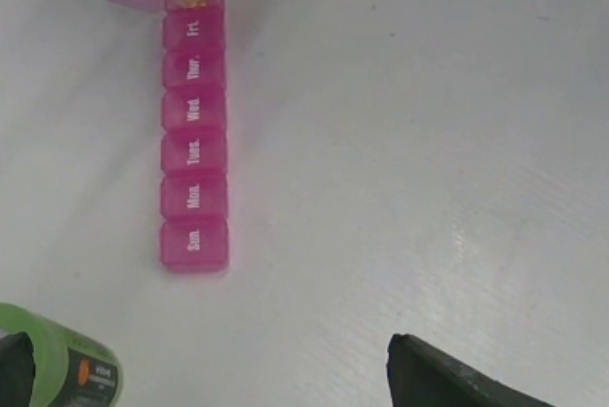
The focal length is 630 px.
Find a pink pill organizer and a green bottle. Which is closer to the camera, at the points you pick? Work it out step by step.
Pink pill organizer: at (196, 234), depth ≈ 36.1 cm
Green bottle: at (77, 378), depth ≈ 30.5 cm
Depths: 30.5 < 36.1
Closer to the camera: green bottle
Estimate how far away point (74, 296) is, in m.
0.388
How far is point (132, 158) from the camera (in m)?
0.406
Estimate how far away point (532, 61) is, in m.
0.374
